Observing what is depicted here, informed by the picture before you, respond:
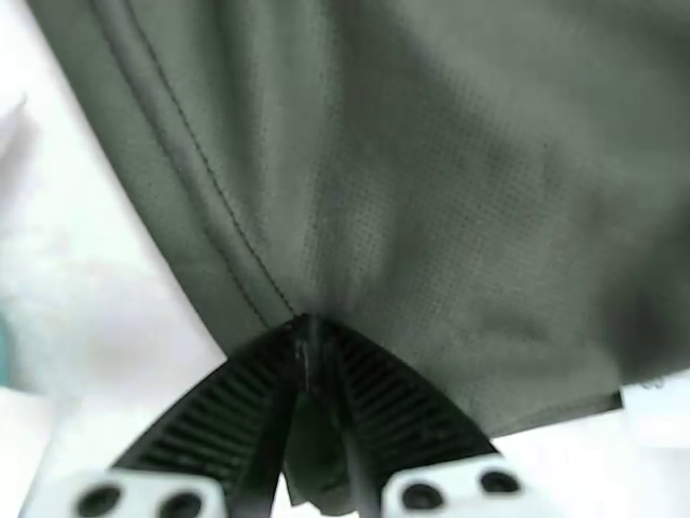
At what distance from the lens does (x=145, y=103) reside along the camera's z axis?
0.10 meters

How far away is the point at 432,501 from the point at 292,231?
0.06m

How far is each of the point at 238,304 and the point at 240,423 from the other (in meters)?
0.04

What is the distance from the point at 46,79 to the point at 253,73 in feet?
0.15

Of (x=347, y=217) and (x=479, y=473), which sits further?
(x=347, y=217)

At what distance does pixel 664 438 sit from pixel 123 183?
15.2cm

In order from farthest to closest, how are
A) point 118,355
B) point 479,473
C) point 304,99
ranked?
point 118,355 > point 304,99 > point 479,473

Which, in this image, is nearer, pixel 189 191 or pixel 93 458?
pixel 189 191

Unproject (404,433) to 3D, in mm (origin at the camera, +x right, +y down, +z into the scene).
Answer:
(11, 31, 86)

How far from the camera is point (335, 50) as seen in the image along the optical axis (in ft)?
0.33

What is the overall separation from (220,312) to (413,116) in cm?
6.5

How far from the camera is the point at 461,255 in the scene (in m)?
0.11

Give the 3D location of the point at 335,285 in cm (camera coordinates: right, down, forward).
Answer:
(-0.2, 0.7, 11.8)

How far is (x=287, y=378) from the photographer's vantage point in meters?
0.10

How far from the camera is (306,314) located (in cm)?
12.0

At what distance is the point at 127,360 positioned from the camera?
127mm

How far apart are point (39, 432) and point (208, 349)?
0.133 ft

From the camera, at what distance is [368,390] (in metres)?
0.10

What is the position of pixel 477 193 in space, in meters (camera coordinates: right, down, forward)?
(0.030, -0.014, 0.109)

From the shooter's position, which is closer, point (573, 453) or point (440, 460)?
point (440, 460)

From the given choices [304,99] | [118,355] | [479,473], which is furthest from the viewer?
[118,355]

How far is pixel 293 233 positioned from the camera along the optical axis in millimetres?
113

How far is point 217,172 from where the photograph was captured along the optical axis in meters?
0.11
